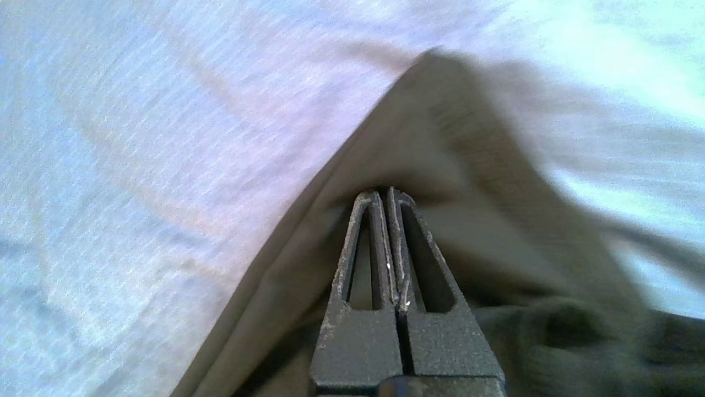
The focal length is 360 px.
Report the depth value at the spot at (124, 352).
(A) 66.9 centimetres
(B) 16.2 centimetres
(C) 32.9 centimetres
(B)
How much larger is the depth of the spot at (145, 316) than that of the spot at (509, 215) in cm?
2.5 centimetres
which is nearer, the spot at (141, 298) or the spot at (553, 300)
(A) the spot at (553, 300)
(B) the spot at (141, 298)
(A)
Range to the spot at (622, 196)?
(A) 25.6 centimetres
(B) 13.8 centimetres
(B)
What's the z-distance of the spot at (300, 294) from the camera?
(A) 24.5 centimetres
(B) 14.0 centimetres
(B)
